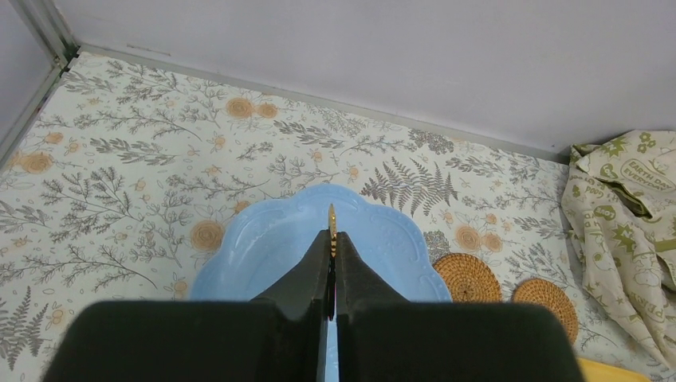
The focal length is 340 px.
Straight-line distance, point 517,89 to point 490,21? Answer in centimetres. No need to be exact. Just the number.

14

How far away does point 346,299 sit from the point where this was shot? Answer in centimetres. No need to be exact. Just the number.

8

between point 589,200 and point 592,64 which is further from camera

point 589,200

how far away is point 381,190 from point 592,64
Answer in centimetres. No need to be exact. Just the number.

34

Judging by depth only, is point 517,89 nearer to the viewer than point 490,21? True or false?

False.

Has point 552,35 got more than 20 centimeters of space between it and the camera? True or false?

True.

